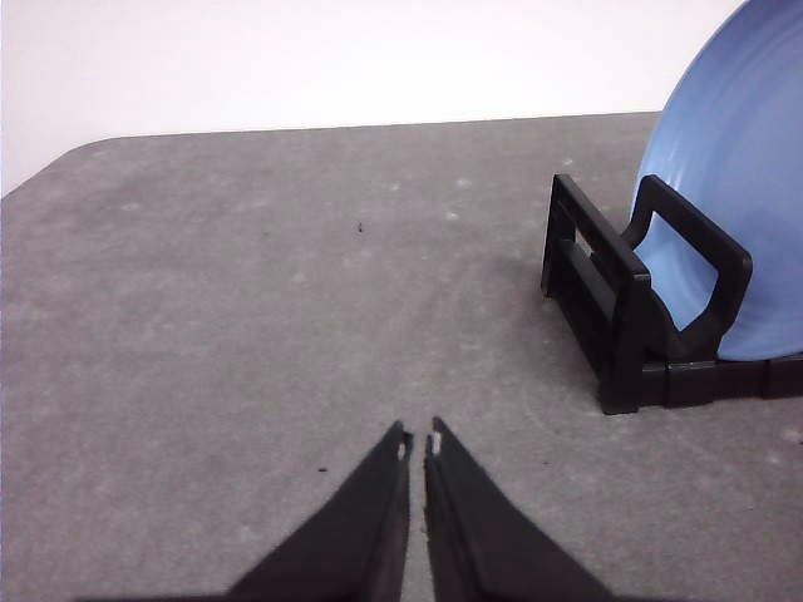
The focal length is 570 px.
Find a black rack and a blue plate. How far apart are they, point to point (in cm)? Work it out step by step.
Black rack: pixel (648, 363), depth ≈ 27.8 cm
Blue plate: pixel (725, 143), depth ≈ 33.9 cm
Gap across the image ≈ 14.2 cm
Depth gap = 33.9 − 27.8 = 6.1 cm
Distance = √(gap across the image² + depth gap²) = √(14.2² + 6.1²) = 15.5 cm
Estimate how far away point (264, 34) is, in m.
0.642
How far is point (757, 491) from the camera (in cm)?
24.2
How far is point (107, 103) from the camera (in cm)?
67.6
